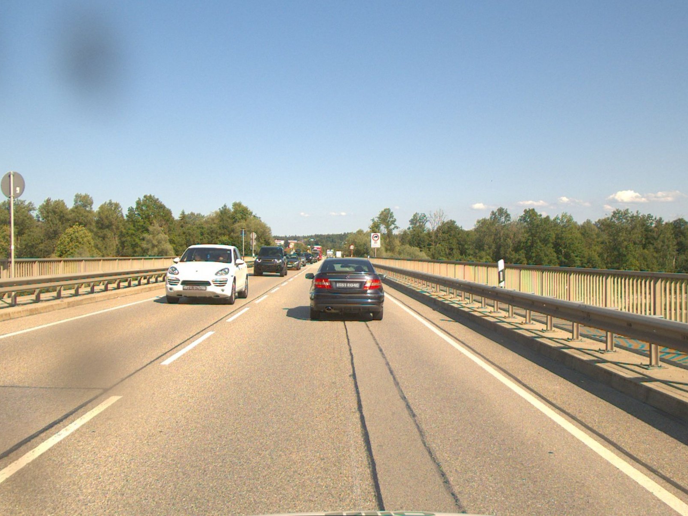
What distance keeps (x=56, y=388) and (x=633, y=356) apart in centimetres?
703

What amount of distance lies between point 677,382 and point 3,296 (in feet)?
53.3

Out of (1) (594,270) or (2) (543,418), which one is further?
(1) (594,270)

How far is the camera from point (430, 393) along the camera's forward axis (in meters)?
7.54

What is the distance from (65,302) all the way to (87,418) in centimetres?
1209

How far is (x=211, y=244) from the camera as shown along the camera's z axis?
22.0 metres

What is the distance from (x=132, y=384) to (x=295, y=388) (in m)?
1.84

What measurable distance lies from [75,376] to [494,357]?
5697mm

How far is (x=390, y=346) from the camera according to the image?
36.7 ft

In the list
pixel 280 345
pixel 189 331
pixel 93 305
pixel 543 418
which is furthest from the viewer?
pixel 93 305

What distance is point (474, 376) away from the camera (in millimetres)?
8574

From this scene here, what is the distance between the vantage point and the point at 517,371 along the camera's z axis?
9017 millimetres

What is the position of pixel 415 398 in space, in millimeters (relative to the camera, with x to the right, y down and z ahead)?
(749, 1413, 7321)

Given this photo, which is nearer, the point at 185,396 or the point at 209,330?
the point at 185,396

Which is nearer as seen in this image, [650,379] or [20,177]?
[650,379]

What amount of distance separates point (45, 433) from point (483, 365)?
5.63 metres

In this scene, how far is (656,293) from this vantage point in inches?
428

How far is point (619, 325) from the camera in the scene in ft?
28.5

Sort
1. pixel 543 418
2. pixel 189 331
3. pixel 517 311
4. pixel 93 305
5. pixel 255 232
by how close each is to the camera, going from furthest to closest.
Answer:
1. pixel 255 232
2. pixel 93 305
3. pixel 517 311
4. pixel 189 331
5. pixel 543 418

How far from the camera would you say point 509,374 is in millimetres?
8739

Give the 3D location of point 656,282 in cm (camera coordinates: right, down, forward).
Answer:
(486, 36, 1079)

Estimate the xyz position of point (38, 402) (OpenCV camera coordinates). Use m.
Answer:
(-2.97, 1.34, 6.75)

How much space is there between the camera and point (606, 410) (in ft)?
22.3
